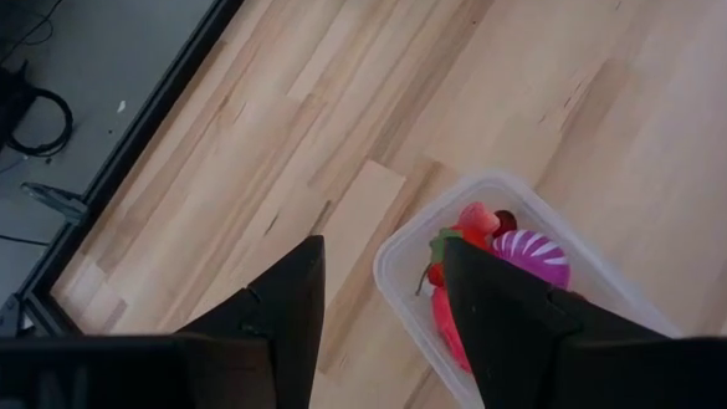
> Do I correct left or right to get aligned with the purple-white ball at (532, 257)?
right
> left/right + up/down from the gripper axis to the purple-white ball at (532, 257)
0.108 m to the right; 0.074 m down
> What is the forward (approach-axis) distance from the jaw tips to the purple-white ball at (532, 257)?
0.131 m
